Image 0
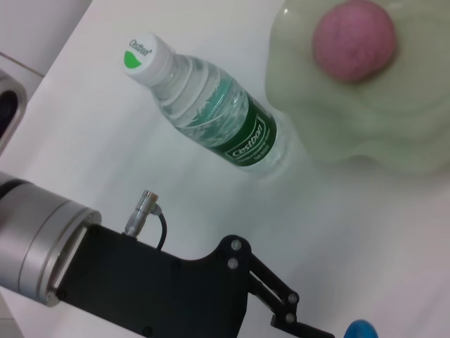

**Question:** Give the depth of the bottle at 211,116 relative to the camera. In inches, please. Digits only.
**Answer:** 12.5

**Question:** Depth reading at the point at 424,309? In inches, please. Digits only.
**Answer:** 12.0

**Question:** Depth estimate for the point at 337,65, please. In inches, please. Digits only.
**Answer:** 13.9

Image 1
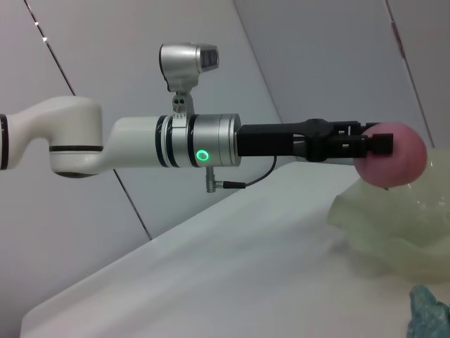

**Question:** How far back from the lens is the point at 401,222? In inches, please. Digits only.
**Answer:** 19.3

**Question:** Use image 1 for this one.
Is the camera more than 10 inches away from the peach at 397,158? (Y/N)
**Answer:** Y

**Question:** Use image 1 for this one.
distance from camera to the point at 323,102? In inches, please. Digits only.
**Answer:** 30.2

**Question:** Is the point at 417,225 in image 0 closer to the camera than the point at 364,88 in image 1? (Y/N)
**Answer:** Y

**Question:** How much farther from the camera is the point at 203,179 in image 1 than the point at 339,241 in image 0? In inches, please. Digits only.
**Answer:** 21.1

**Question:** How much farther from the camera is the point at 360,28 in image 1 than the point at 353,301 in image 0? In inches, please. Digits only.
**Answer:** 10.2

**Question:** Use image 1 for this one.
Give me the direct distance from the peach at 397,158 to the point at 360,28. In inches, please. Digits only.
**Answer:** 11.0

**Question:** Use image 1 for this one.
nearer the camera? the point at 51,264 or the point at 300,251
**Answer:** point at 300,251

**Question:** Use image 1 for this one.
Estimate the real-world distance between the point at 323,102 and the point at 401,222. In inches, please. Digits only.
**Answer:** 13.0

